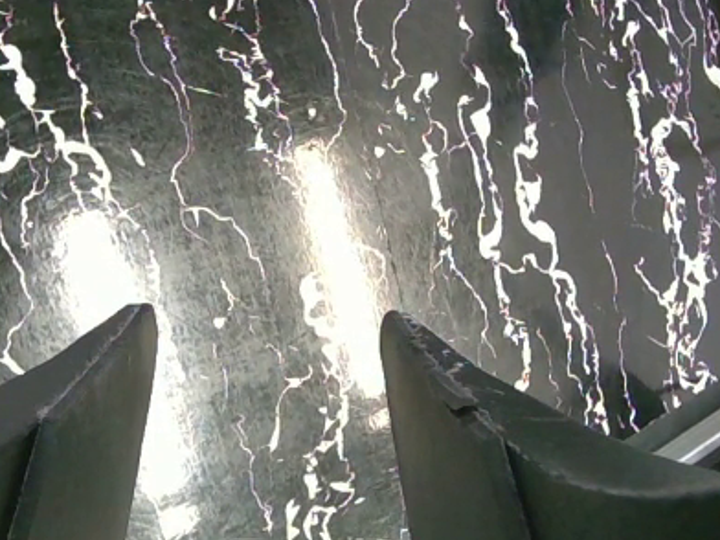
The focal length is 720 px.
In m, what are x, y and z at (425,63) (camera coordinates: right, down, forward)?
(0.039, -0.125, 0.433)

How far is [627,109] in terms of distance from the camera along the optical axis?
1.745ft

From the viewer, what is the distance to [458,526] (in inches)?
3.66

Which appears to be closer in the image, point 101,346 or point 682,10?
point 101,346

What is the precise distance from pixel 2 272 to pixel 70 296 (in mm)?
33

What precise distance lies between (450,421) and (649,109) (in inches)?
20.15

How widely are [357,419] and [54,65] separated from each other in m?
0.255

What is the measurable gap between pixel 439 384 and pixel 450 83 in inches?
14.52

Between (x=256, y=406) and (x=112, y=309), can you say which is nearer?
(x=112, y=309)

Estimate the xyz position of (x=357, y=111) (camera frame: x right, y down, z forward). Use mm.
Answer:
(-2, -91, 410)

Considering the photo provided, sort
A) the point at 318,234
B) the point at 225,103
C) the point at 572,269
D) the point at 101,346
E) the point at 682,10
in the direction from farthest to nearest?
the point at 682,10
the point at 572,269
the point at 318,234
the point at 225,103
the point at 101,346

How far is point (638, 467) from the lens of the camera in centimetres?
7.4

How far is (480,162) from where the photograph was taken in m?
0.461

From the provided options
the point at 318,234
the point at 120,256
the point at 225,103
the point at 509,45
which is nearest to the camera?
the point at 120,256

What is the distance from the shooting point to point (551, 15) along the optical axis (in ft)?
1.598

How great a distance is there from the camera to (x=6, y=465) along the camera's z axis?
6.8cm

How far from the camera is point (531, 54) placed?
47.9 cm

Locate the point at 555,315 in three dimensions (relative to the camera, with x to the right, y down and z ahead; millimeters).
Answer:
(131, 30, 507)

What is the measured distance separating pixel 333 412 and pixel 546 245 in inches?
7.47

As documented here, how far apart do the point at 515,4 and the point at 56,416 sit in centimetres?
45.0

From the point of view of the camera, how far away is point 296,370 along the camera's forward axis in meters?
0.401

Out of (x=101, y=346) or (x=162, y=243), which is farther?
(x=162, y=243)

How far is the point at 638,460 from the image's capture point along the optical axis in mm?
79
